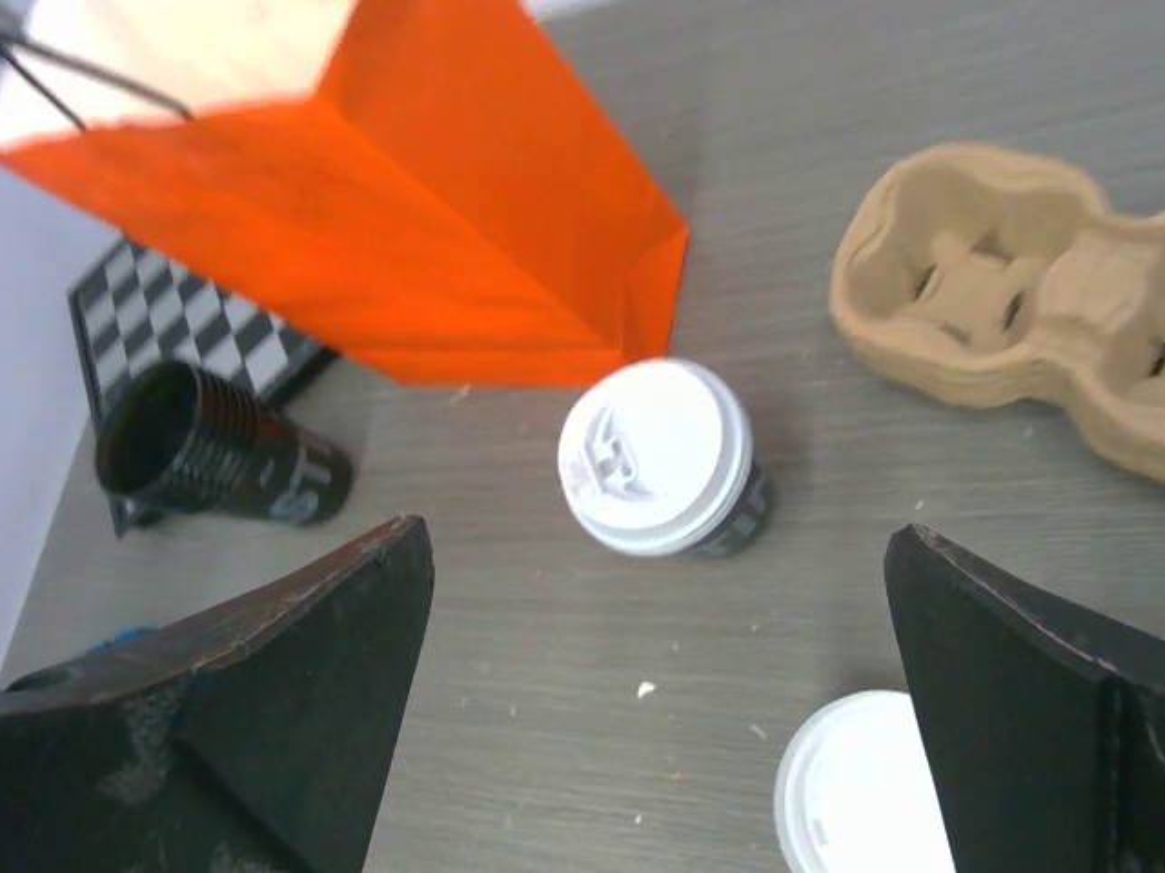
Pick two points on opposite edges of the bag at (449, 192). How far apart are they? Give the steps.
Physical size ≈ 29.7 cm
Endpoints: (53, 192), (663, 192)
Apparent size = 663 − 53 = 610 px
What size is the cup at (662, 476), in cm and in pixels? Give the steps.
Physical size ≈ 9.0 cm
Endpoints: (625, 367), (689, 553)
Apparent size = √((689 − 625)² + (553 − 367)²) = 197 px
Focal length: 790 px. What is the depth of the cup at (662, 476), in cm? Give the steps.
Depth = focal length × physical size / apparent size = 790 × 9.0 / 197 = 36.1 cm
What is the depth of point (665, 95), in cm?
55.1
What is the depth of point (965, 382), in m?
0.330
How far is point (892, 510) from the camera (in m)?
0.397
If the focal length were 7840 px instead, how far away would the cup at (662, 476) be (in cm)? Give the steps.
Depth = focal length × physical size / apparent size = 7840 × 9.0 / 197 = 358.2 cm
